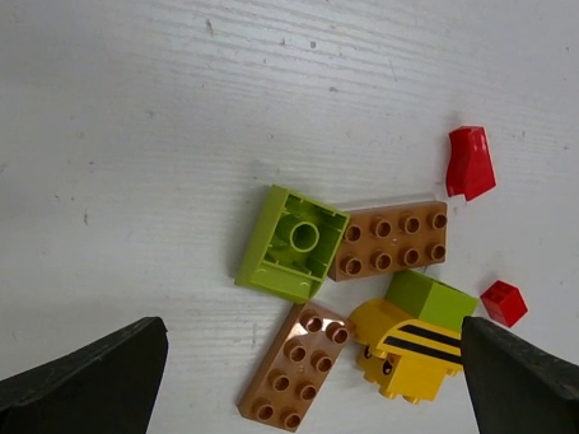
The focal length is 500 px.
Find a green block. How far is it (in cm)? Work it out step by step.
Position in the image: (298, 232)
Edge pixels: (275, 294), (310, 200)
Apparent size = √((310 − 275)² + (294 − 200)²) = 100 px
Physical size ≈ 4.3 cm
Depth = focal length × physical size ÷ apparent size = 500 × 4.3 ÷ 100 = 21.5 cm
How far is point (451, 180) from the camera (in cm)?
25.4
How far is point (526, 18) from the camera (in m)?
0.25
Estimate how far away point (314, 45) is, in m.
0.21
